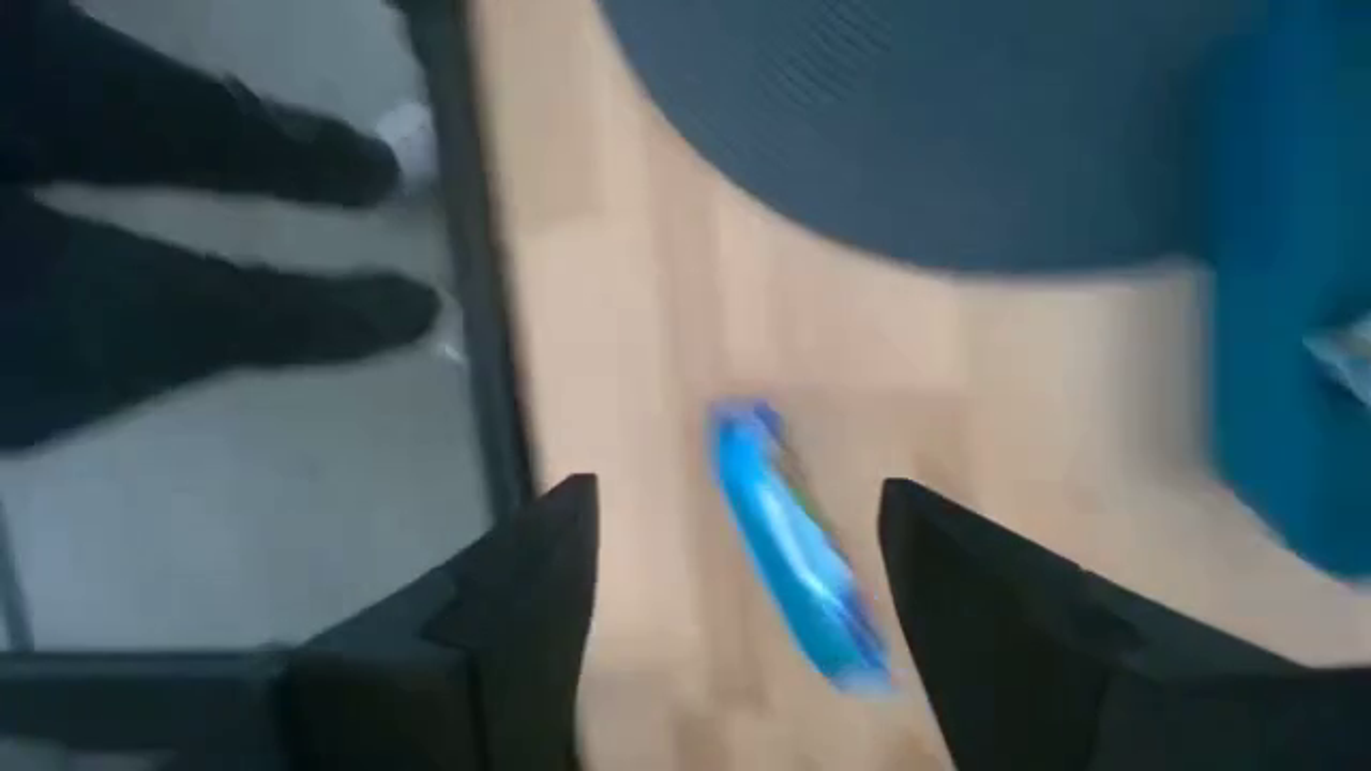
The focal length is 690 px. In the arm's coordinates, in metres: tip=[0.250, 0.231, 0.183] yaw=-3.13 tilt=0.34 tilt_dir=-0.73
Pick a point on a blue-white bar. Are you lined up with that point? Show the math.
Blue-white bar: pixel (797, 545)
Spot straight below the gripper: (822, 367)
Gap right in the image ≈ -0.007 m
Gap up in the image ≈ -0.070 m
Image right, in the arm's axes = (cos(yaw), sin(yaw)) = (cos(-3.13), sin(-3.13)) = (-1.000, -0.012)
Image up, in the arm's axes = (-sin(yaw), cos(yaw)) = (0.012, -1.000)
Move = gap right × image right + gap up × image up = -0.007 × (-1.000, -0.012) + (-0.070) × (0.012, -1.000) = (0.006, 0.070) m
New position = tip + move = (0.250, 0.231) + (0.006, 0.070) = (0.256, 0.301) m
Distance to move = √(0.006² + 0.070²) = 0.070 m
Lined up (within 0.02 m)? 0.070 ≥ 0.02, so no
